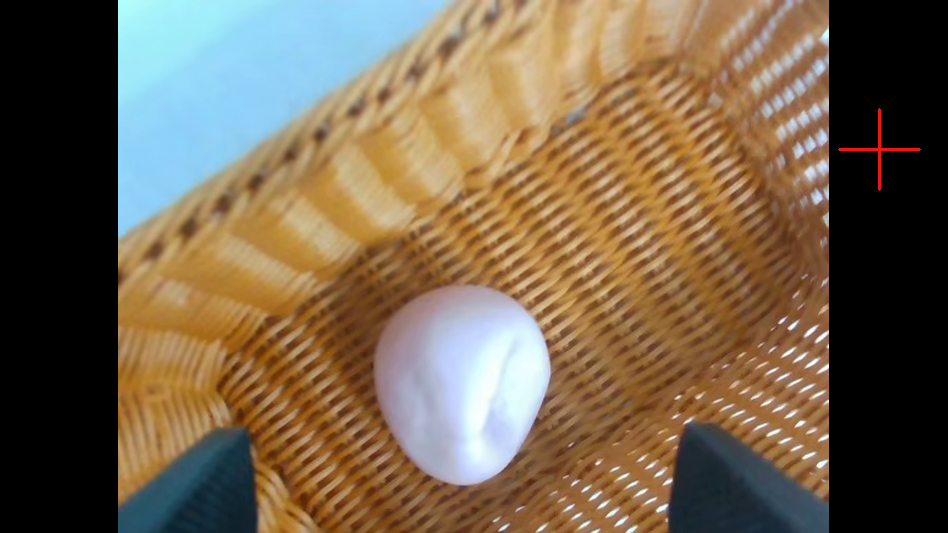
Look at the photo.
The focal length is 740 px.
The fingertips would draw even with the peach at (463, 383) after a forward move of 106 mm.
